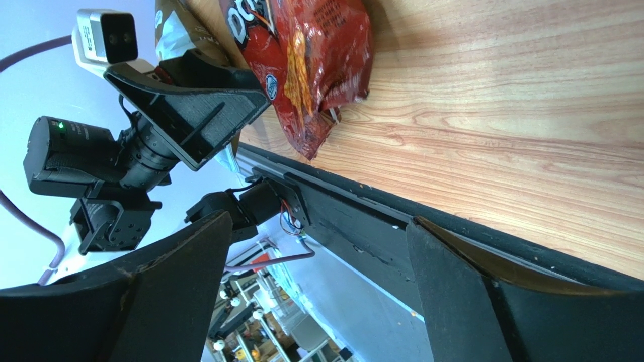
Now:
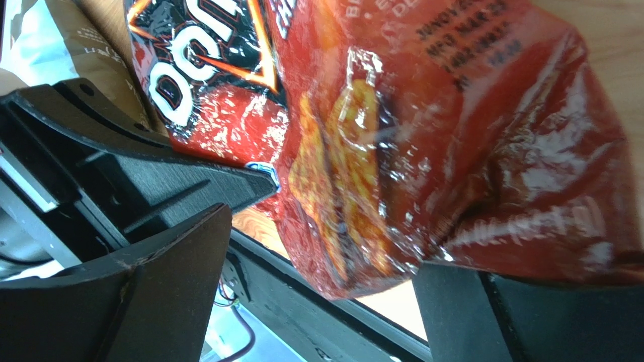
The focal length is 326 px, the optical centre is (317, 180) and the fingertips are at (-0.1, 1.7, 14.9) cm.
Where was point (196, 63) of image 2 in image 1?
[246, 11]
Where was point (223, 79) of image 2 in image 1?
[257, 22]
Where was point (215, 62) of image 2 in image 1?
[253, 12]
